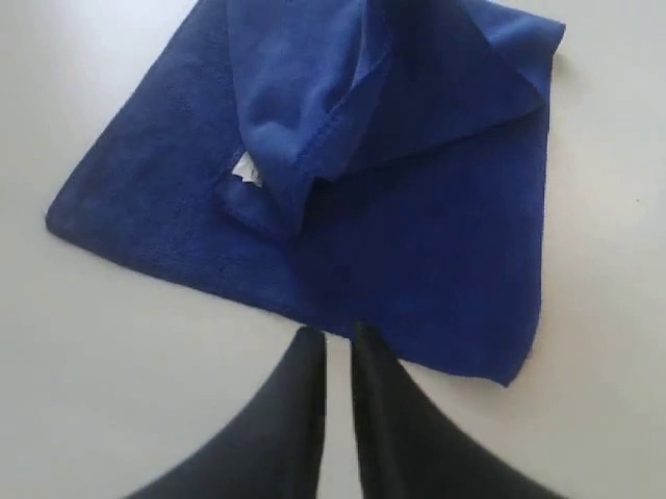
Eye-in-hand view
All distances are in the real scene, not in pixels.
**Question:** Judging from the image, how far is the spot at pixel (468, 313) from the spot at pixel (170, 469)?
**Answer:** 10.0 inches

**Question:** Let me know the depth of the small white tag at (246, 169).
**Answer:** 12.7 inches

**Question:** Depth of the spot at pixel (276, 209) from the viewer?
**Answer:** 12.3 inches

